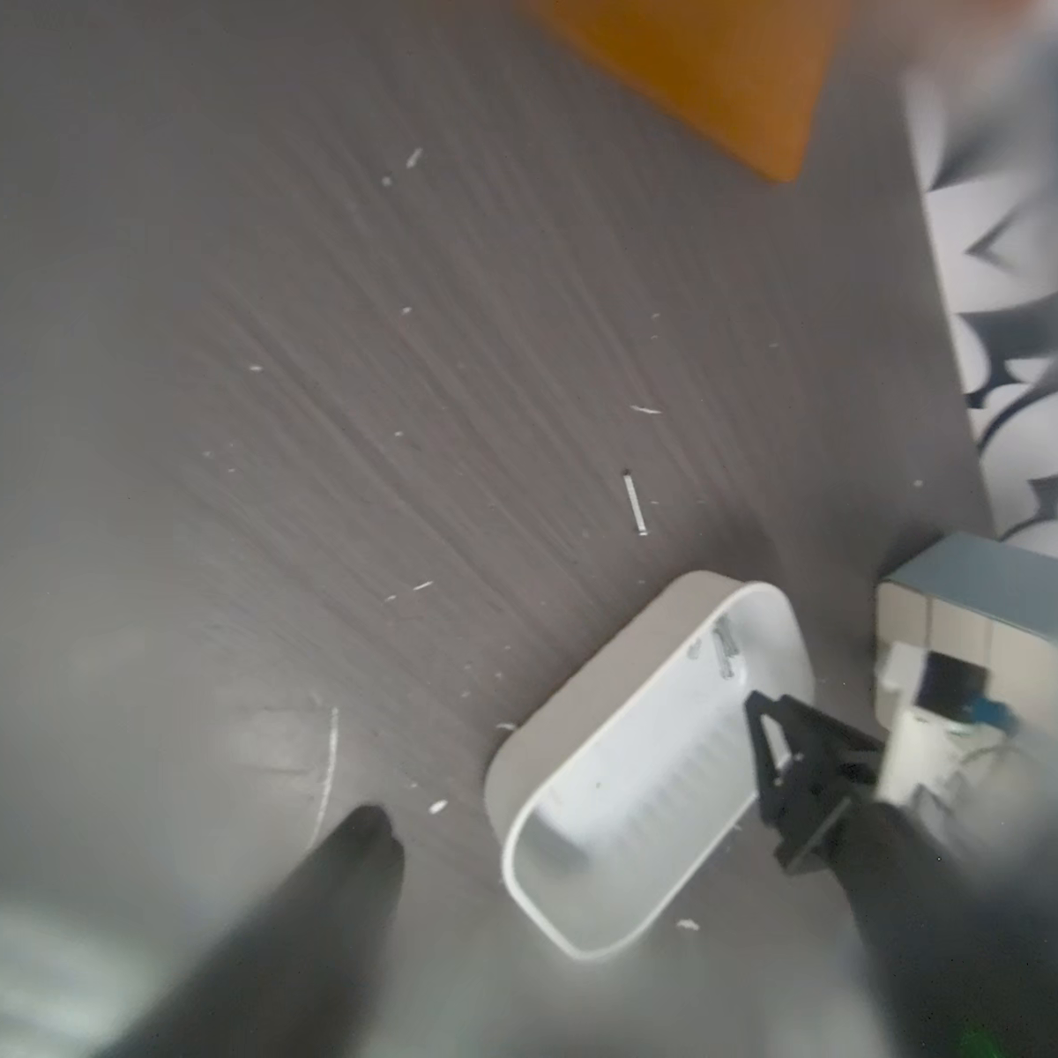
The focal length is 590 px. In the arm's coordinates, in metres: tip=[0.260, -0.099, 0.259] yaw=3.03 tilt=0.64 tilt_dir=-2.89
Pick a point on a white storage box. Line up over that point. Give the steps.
White storage box: pixel (622, 780)
Where the gripper would land: (316, 515)
Offset right in the picture ≈ 0.187 m
Offset up in the picture ≈ -0.222 m
Picture right, in the arm's axes = (cos(yaw), sin(yaw)) = (cos(3.03), sin(3.03)) = (-0.994, 0.111)
Picture up, in the arm's axes = (-sin(yaw), cos(yaw)) = (-0.111, -0.994)
Move = offset right * picture right + offset up * picture up = 0.187 * (-0.994, 0.111) + (-0.222) * (-0.111, -0.994) = (-0.161, 0.241) m
Target = tip + move = (0.260, -0.099) + (-0.161, 0.241) = (0.099, 0.142) m
Distance to move = sqrt((-0.161)^2 + 0.241^2) = 0.290 m
Lined up to begin with (within 0.02 m)? 0.290 >= 0.02, so no
